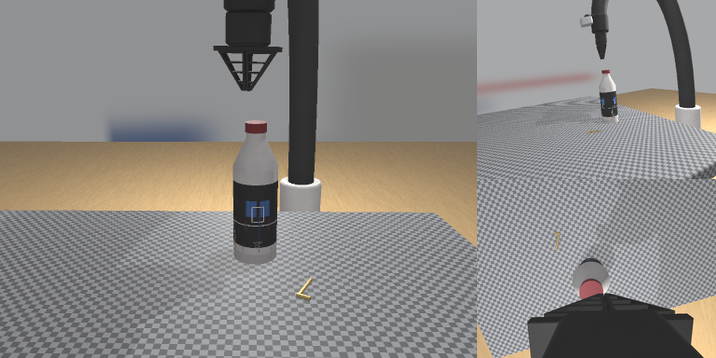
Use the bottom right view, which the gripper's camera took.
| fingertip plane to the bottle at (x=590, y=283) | 4.2 cm. |
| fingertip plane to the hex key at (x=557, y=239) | 23.3 cm. |
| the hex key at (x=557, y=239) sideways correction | Left by 10.1 cm. |
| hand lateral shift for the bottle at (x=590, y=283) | Left by 1.3 cm. |
